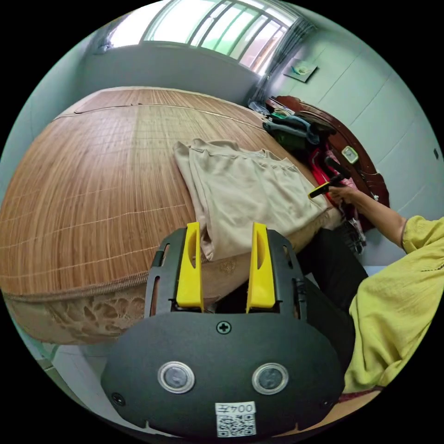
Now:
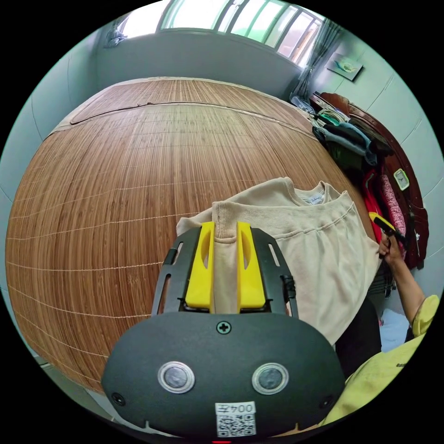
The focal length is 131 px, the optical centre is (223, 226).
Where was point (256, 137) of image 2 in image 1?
[214, 125]
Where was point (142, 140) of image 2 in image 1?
[143, 122]
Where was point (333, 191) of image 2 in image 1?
[272, 154]
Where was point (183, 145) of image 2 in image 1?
[169, 125]
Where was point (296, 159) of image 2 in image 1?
[242, 137]
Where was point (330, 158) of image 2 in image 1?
[276, 142]
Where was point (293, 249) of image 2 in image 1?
[236, 164]
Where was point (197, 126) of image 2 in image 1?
[176, 118]
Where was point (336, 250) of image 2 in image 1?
[273, 176]
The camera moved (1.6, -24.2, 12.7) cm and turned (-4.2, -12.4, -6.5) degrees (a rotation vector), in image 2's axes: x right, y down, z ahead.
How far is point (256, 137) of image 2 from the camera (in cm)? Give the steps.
Same point in image 1: (214, 125)
Lens distortion: too large to triangulate
Depth ≈ 35.3 cm
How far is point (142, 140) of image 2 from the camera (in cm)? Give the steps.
Same point in image 1: (143, 122)
Lens distortion: too large to triangulate
Depth ≈ 23.5 cm
